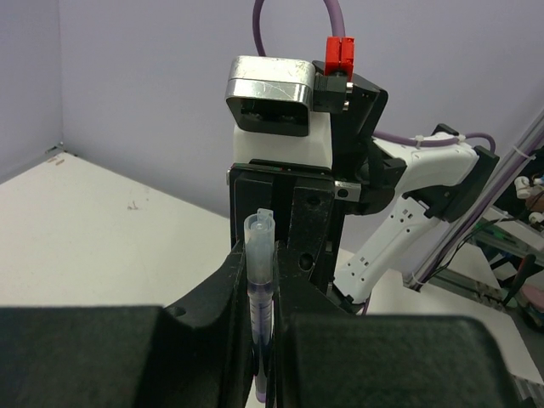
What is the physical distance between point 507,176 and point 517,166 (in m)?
0.026

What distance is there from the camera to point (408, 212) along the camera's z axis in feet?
1.679

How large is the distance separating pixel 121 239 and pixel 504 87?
0.837 metres

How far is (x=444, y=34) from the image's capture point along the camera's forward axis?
61.8 cm

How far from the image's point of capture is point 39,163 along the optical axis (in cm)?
82.0

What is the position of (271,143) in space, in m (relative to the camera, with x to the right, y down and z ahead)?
(-0.003, -0.036, 0.191)

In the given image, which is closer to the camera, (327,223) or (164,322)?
(164,322)

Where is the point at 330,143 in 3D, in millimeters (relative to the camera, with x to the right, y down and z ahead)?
(31, -37, 195)

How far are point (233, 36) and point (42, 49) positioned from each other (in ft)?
1.426

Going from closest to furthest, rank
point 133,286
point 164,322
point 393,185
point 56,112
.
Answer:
point 164,322, point 393,185, point 133,286, point 56,112

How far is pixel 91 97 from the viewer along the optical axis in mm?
829

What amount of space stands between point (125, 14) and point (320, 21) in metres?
0.427

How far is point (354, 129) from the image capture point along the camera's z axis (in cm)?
25.1

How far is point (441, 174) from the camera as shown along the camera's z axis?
0.410 metres

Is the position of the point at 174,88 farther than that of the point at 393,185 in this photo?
Yes

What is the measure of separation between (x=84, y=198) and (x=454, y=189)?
75.8 cm

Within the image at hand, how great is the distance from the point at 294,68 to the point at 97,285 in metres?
0.595

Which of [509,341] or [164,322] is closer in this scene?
[164,322]

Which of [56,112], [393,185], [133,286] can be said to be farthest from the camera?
[56,112]

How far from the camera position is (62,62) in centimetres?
79.8

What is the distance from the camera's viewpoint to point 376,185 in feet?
0.982

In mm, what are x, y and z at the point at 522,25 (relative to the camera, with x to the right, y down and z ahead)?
(441, -325, 591)

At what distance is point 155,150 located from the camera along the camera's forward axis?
87.1 centimetres
